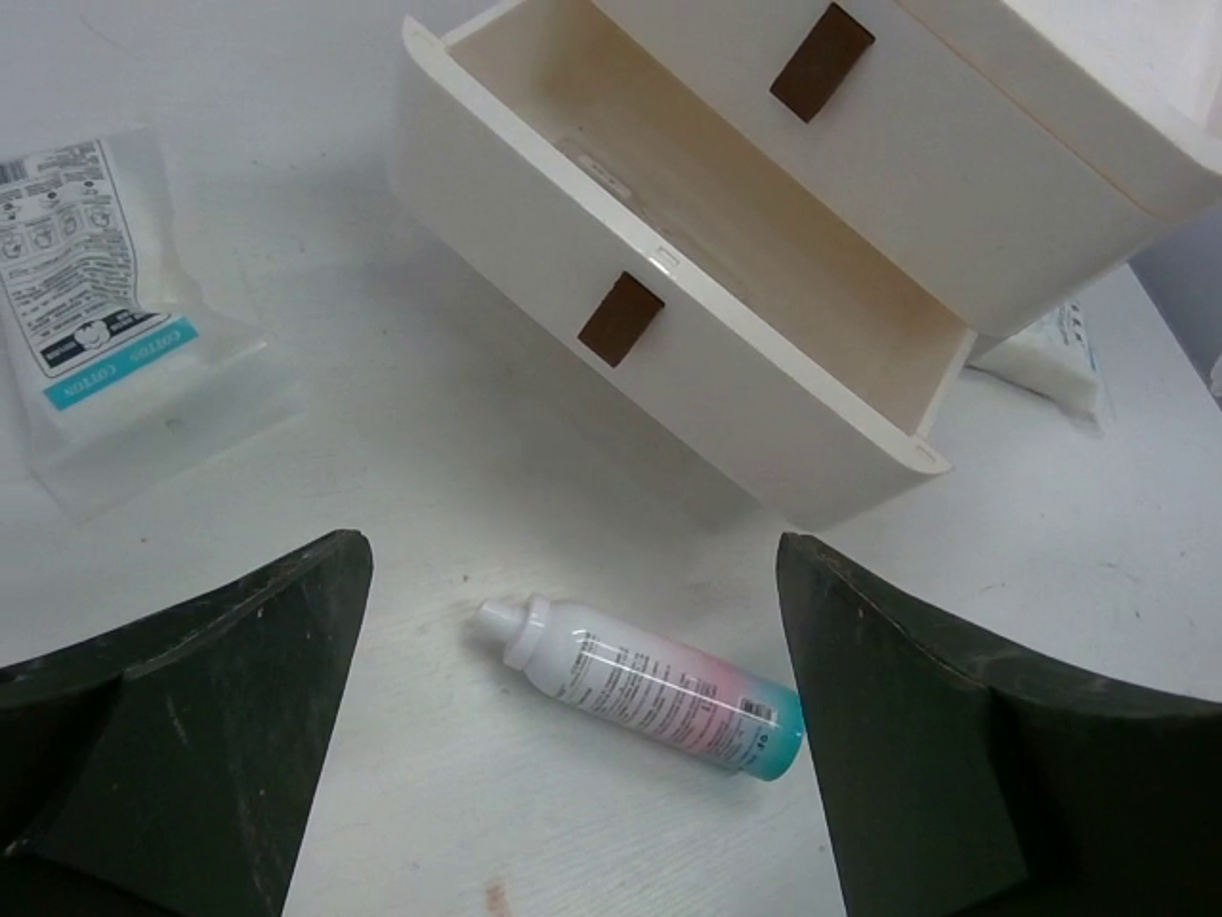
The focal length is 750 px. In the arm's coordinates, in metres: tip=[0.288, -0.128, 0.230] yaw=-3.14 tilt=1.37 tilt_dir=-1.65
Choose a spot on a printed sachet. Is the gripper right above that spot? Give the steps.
Printed sachet: pixel (98, 287)
Going straight down, the gripper lands at: (415, 712)
Error right in the image ≈ -0.154 m
Error up in the image ≈ 0.150 m
Image right, in the arm's axes = (cos(yaw), sin(yaw)) = (cos(-3.14), sin(-3.14)) = (-1.000, -0.002)
Image up, in the arm's axes = (-sin(yaw), cos(yaw)) = (0.002, -1.000)
Move = error right × image right + error up × image up = -0.154 × (-1.000, -0.002) + 0.150 × (0.002, -1.000) = (0.154, -0.150) m
Goal = tip + move = (0.288, -0.128) + (0.154, -0.150) = (0.442, -0.278) m
Length of the move = √(0.154² + (-0.150)²) = 0.215 m
Lined up (within 0.02 m)? 0.215 ≥ 0.02, so no
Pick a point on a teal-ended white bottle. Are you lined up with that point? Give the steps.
Teal-ended white bottle: pixel (640, 684)
Going straight down, the gripper lands at: (415, 712)
Error right in the image ≈ 0.089 m
Error up in the image ≈ 0.011 m
Image right, in the arm's axes = (cos(yaw), sin(yaw)) = (cos(-3.14), sin(-3.14)) = (-1.000, -0.002)
Image up, in the arm's axes = (-sin(yaw), cos(yaw)) = (0.002, -1.000)
Move = error right × image right + error up × image up = 0.089 × (-1.000, -0.002) + 0.011 × (0.002, -1.000) = (-0.089, -0.011) m
Goal = tip + move = (0.288, -0.128) + (-0.089, -0.011) = (0.199, -0.139) m
Length of the move = √((-0.089)² + (-0.011)²) = 0.090 m
Lined up (within 0.02 m)? 0.090 ≥ 0.02, so no
